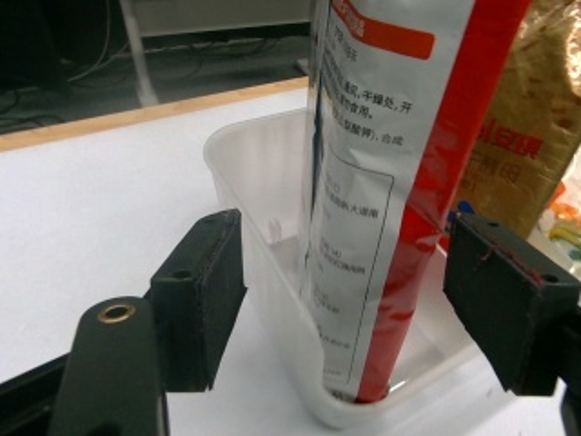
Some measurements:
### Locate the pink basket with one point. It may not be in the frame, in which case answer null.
null

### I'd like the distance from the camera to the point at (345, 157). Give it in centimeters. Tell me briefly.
10.1 cm from the camera.

